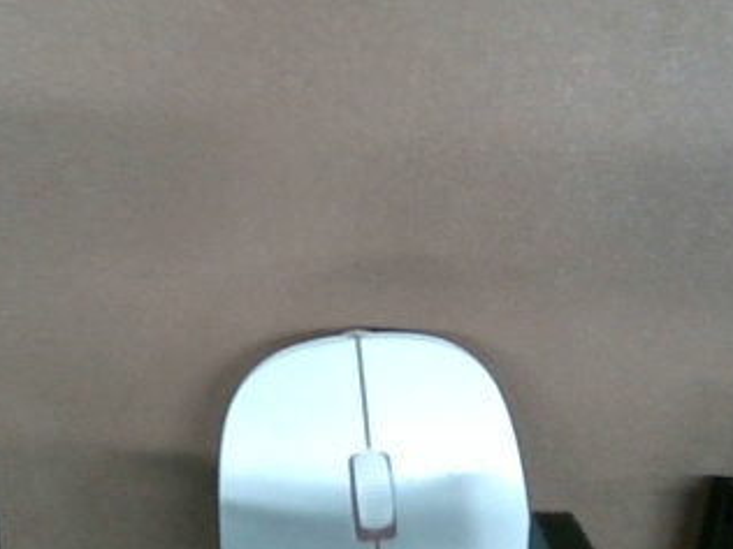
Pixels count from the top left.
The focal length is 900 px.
viewer distance to point <207, 418>:
17.8 cm.
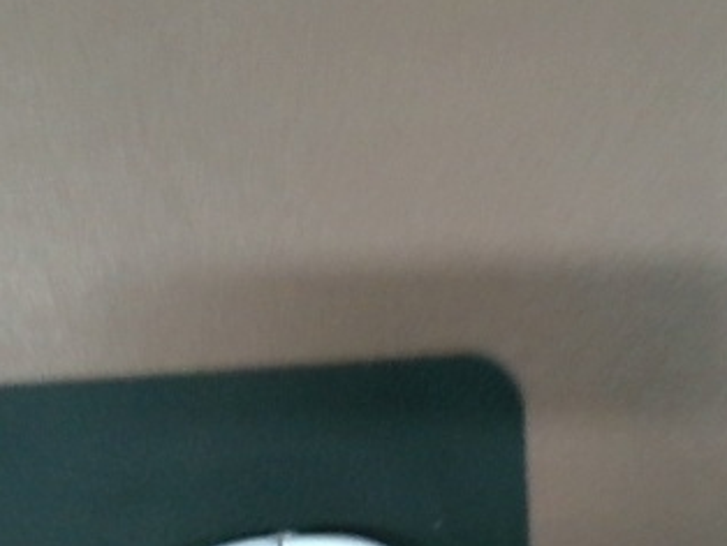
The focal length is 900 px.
viewer distance to point <272, 526>:
17.0 cm.
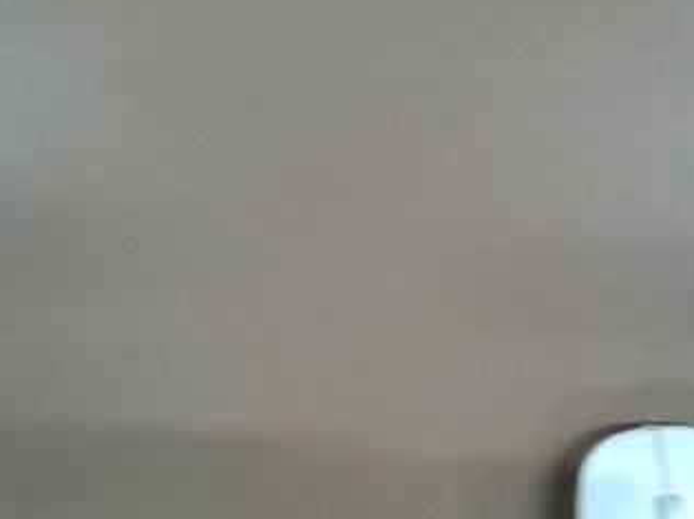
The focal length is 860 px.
viewer distance to point <314, 93>:
26.9 cm.
